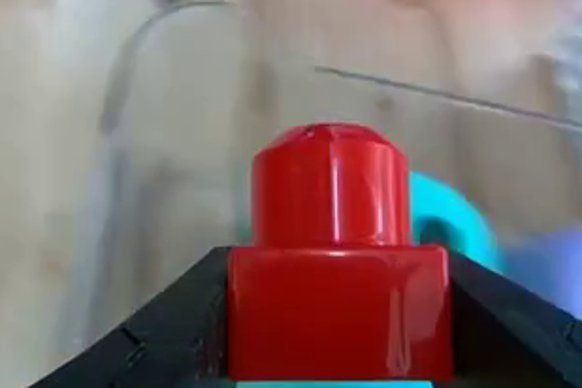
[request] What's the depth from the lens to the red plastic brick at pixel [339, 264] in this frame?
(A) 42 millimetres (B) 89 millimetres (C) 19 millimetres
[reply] B
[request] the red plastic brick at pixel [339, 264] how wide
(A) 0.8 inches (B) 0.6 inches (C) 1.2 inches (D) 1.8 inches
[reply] C
